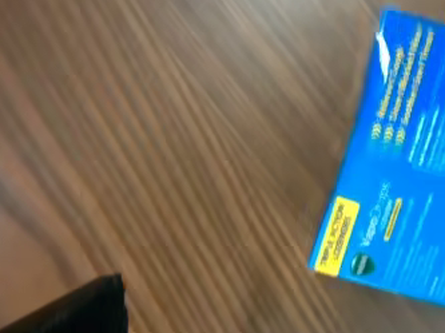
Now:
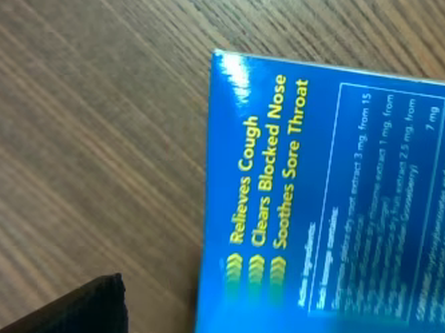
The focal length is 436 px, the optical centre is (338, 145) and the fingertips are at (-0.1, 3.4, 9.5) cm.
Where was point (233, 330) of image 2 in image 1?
[366, 171]
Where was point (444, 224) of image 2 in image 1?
out of view
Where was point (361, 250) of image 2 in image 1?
out of view
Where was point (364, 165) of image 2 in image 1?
out of view
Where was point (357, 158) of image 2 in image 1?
out of view
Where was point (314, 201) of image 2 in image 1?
[428, 99]
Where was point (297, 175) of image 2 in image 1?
[421, 83]
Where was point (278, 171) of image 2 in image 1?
[411, 79]
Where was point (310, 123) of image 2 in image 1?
[432, 56]
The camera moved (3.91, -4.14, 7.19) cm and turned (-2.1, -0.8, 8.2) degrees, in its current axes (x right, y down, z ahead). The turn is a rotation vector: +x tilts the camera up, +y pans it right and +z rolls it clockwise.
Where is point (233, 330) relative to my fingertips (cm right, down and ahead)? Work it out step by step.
In image 1: (366, 171)
Lens distortion: small
Without the rotation = (366, 171) rotated by (2.1, 0.8, -8.2) degrees = (374, 150)
Shift in y = 150 − 330 = -180 px
Pixels from centre = 150 − 145 = 5 px
Depth = (focal length × move down − pixels from centre × move ahead) ÷ shift = (436 × (-4.14) − 5 × 7.19) ÷ (-180) = (-1805.04 − 35.95) ÷ (-180) = -1840.99 ÷ (-180) = 10.2 cm
Right of the camera = (x − centre x) × depth ÷ focal length = (233 − 338) × 10.2 ÷ 436 = -2.5 cm
Down from the camera = (y − centre y) × depth ÷ focal length = (330 − 145) × 10.2 ÷ 436 = 4.3 cm
From the fingertips = (right, down, depth) − fingertips = (-2.5, 4.3, 10.2) − (-0.1, 3.4, 9.5) = (-2.4, 0.9, 0.7) cm
Between the fingers? maybe
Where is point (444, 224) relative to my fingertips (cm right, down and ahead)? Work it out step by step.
In image 1: out of view, so can't triangulate
Depth ≈ 9.8 cm
Right of the camera = (x − centre x) × depth ÷ focal length = (444 − 338) × 9.8 ÷ 436 = 2.4 cm
Down from the camera = (y − centre y) × depth ÷ focal length = (224 − 145) × 9.8 ÷ 436 = 1.8 cm
From the fingertips = (right, down, depth) − fingertips = (2.4, 1.8, 9.8) − (-0.1, 3.4, 9.5) = (2.5, -1.6, 0.3) cm
Between the fingers? maybe
